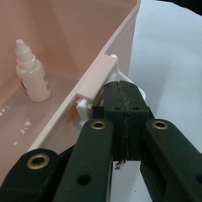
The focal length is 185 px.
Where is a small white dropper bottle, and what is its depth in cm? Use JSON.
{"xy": [30, 72], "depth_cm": 21.1}
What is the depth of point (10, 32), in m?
0.23
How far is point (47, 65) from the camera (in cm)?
28.1
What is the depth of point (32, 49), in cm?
25.6
